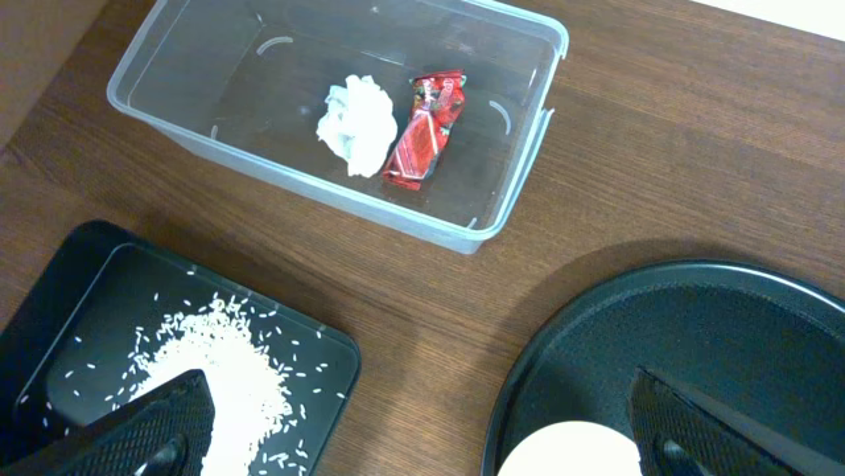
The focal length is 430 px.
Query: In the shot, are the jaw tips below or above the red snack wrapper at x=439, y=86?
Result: below
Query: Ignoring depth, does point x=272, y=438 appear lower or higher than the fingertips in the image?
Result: lower
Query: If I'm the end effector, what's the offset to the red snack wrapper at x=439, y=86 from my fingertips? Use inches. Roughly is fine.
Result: 1 inch right; 1 inch up; 14 inches forward
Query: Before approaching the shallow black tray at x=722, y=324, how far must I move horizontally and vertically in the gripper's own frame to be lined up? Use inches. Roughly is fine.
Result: 10 inches right, 6 inches down
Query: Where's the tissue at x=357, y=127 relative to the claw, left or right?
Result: left
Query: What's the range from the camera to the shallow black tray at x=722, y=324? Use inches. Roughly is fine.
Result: ~14 inches
